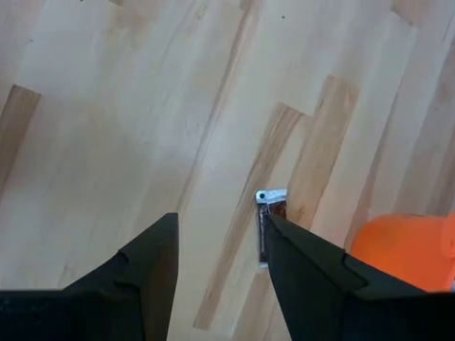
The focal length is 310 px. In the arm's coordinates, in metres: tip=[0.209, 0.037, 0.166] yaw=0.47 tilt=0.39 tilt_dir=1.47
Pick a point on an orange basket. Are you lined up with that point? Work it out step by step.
Orange basket: at (416, 246)
Where the gripper would land: (166, 189)
Gap right in the picture: about 0.202 m
Gap up in the picture: about -0.048 m
Picture right, in the arm's axes = (cos(yaw), sin(yaw)) = (cos(0.47), sin(0.47)) = (0.892, 0.453)
Picture up, in the arm's axes = (-sin(yaw), cos(yaw)) = (-0.453, 0.892)
Move = gap right * picture right + gap up * picture up = 0.202 * (0.892, 0.453) + (-0.048) * (-0.453, 0.892) = (0.202, 0.049) m
Target = tip + move = (0.209, 0.037) + (0.202, 0.049) = (0.411, 0.086) m
Distance to move = sqrt(0.202^2 + 0.049^2) = 0.208 m
Lined up (within 0.02 m)? 0.208 >= 0.02, so no
